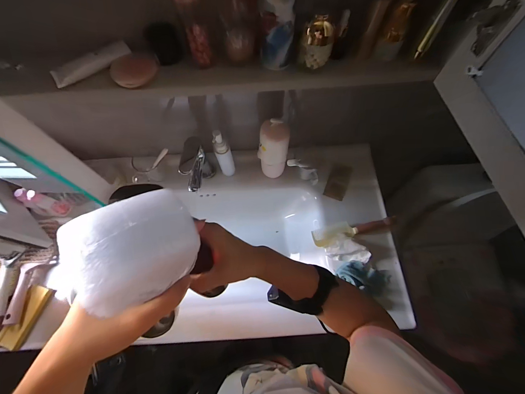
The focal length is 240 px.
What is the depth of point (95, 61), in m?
0.38
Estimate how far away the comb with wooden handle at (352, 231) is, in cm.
63.2
